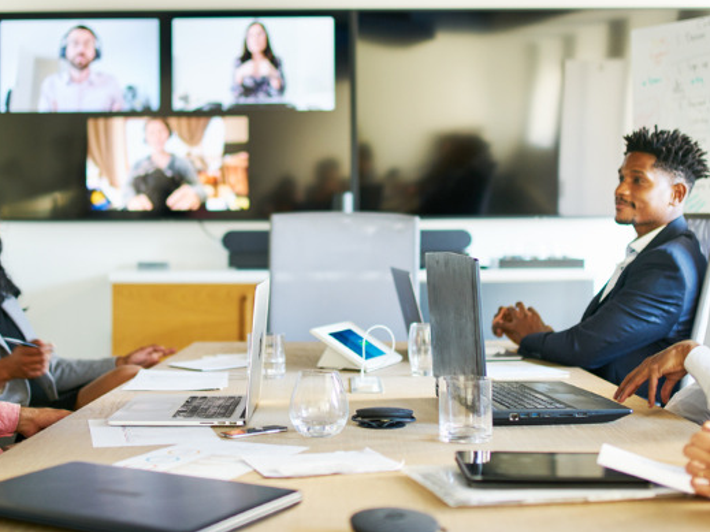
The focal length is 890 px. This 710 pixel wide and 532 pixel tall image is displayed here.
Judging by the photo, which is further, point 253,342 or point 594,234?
point 594,234

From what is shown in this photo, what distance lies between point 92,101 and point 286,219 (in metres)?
2.15

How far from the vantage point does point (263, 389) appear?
199cm

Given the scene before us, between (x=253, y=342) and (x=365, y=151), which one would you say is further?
(x=365, y=151)

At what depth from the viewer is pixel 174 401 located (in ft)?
5.88

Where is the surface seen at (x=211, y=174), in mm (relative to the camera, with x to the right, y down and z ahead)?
(-801, -511, 4916)

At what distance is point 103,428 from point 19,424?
0.44m

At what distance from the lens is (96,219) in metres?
4.91

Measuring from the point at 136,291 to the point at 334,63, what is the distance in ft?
5.43

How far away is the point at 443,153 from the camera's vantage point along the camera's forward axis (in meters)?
4.97

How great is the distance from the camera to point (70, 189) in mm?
4900

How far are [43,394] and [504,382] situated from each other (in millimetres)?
1443

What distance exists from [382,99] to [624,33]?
4.60 ft

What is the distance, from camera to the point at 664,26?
4.32 m

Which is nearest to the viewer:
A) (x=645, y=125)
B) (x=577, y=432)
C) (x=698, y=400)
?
(x=577, y=432)

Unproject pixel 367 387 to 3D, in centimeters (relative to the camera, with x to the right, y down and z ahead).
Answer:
(3, 27, 199)

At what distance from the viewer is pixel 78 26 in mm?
4856

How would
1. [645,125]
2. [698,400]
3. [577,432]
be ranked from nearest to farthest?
[577,432]
[698,400]
[645,125]

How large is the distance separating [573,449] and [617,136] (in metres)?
3.89

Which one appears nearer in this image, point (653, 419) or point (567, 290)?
point (653, 419)

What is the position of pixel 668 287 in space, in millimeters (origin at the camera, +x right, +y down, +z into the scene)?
(824, 56, 2383)

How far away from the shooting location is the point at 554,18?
195 inches

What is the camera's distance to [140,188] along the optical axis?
16.1ft
